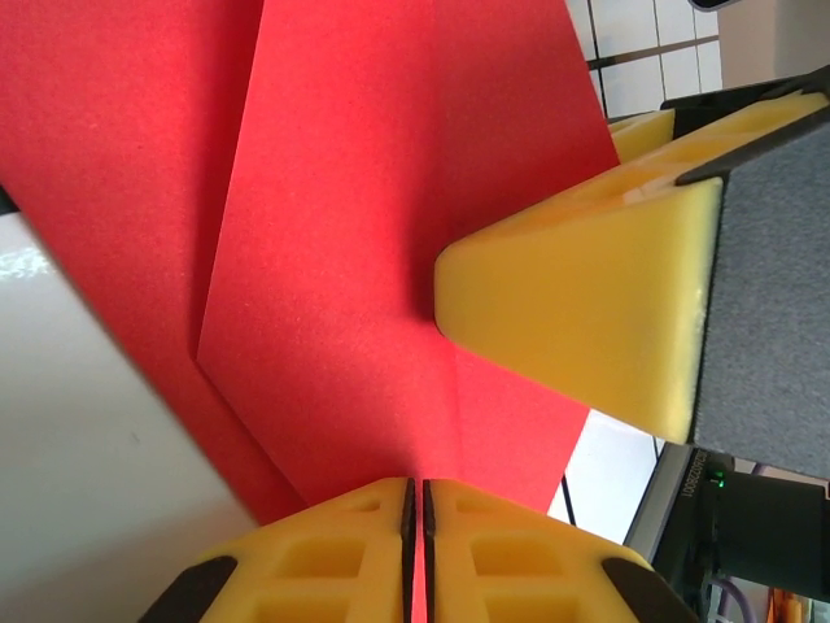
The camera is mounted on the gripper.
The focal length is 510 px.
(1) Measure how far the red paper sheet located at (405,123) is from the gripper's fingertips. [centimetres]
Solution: 7 centimetres
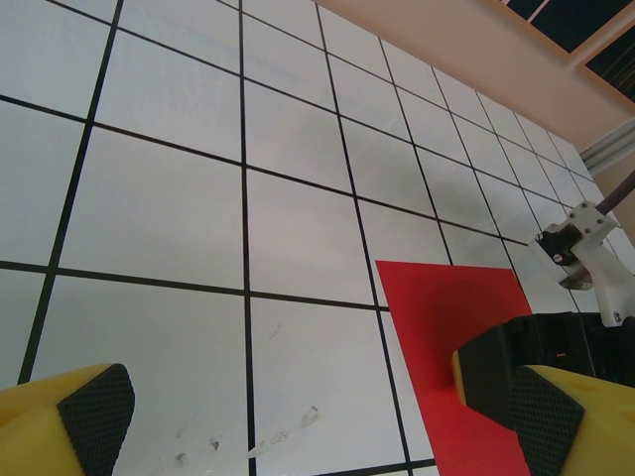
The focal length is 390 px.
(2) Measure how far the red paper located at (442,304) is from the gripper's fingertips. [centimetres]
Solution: 25 centimetres
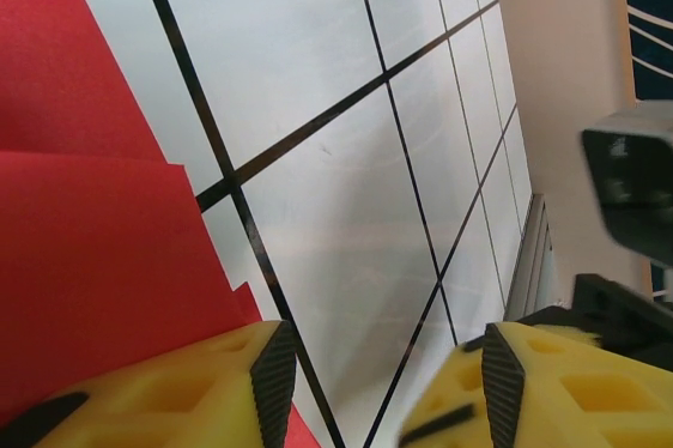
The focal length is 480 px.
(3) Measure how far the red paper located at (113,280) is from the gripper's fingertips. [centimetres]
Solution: 5 centimetres
